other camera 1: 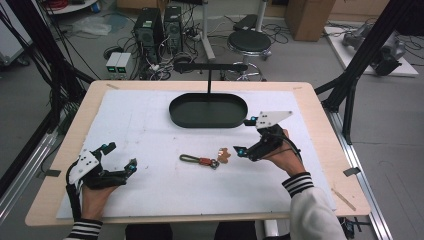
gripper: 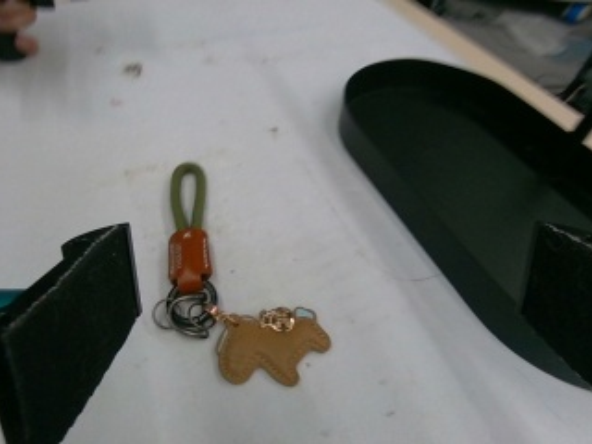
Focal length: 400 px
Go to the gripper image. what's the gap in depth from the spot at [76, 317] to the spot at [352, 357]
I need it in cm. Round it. Roughly 14cm.
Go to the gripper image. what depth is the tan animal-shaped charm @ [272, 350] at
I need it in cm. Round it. Roughly 20cm.
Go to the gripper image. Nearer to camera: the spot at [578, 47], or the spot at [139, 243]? The spot at [139, 243].
